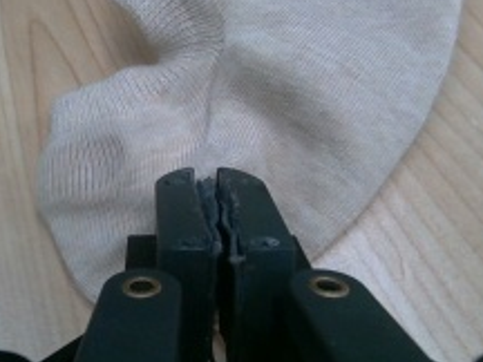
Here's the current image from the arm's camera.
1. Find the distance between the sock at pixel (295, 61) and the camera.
4.5 inches
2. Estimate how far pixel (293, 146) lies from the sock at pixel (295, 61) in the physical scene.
0.8 inches
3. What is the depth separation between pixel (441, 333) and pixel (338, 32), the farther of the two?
0.9 inches
